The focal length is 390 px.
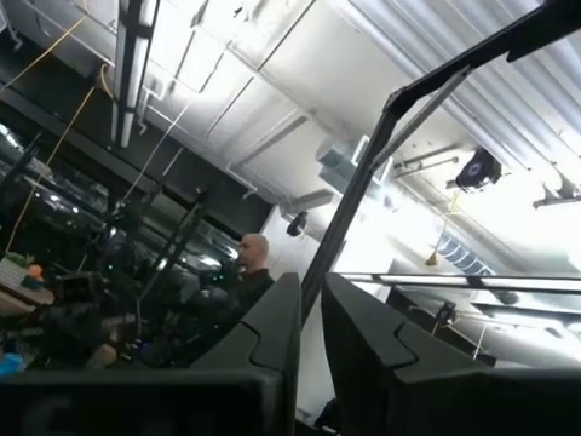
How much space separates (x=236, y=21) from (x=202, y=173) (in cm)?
254.8

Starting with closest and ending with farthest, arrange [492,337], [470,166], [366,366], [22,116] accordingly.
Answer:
1. [366,366]
2. [470,166]
3. [22,116]
4. [492,337]

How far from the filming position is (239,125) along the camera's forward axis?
13.703 feet

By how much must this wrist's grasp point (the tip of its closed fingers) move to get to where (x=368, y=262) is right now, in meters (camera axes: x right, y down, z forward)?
(0.889, 0.489, 4.438)

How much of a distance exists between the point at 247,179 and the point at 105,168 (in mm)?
1721

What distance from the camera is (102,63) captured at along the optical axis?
4.379m

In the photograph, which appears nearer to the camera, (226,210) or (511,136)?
(511,136)

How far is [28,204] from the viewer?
4.143 meters

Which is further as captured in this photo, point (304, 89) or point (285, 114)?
point (285, 114)

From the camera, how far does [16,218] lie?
4.053 m

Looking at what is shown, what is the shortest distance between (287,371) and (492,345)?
576.9 centimetres

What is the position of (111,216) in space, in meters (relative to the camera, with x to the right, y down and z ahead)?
(-2.090, -0.021, 4.514)

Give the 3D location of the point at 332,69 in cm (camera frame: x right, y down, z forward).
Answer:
(29.7, -106.0, 282.1)

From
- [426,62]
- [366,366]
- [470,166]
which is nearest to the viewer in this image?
[366,366]

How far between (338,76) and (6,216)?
367.5cm

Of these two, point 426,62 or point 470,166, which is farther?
point 470,166

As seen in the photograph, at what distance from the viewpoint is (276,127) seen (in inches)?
152.51

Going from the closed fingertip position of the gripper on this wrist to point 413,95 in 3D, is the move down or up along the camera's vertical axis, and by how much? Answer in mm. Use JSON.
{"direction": "up", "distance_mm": 312}

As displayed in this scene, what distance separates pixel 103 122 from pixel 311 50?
3078 mm

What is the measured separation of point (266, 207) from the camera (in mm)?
5364

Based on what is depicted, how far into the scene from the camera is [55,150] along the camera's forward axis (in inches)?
172.54

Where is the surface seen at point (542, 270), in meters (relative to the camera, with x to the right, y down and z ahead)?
(2.332, 0.488, 3.666)

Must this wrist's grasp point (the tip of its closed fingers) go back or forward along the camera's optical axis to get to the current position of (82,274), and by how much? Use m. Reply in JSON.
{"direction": "forward", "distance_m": 0.491}

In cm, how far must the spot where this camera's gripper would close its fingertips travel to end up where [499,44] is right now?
73.4

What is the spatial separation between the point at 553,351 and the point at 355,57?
4120 mm

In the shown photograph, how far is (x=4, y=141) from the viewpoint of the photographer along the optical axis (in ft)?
13.697

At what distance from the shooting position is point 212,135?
465.7 cm
